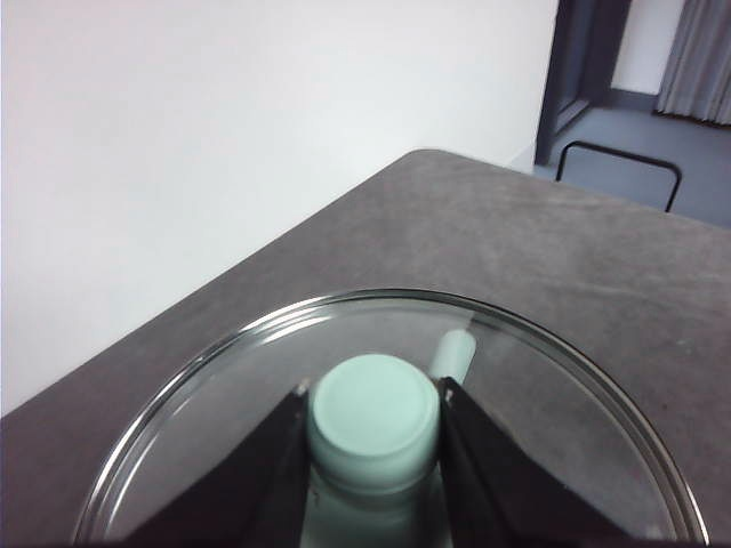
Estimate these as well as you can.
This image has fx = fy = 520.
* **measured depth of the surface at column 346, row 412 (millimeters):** 106
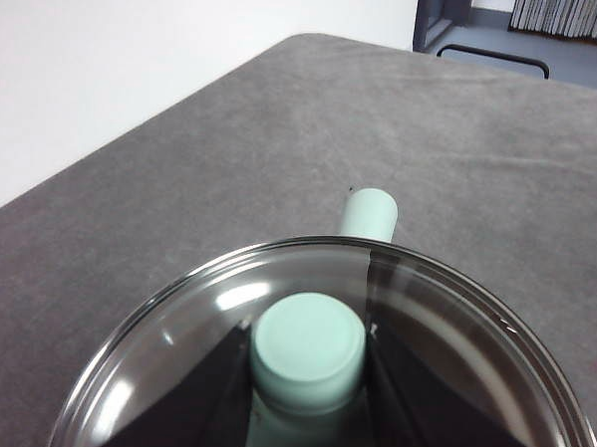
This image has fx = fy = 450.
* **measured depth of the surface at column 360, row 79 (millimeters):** 668
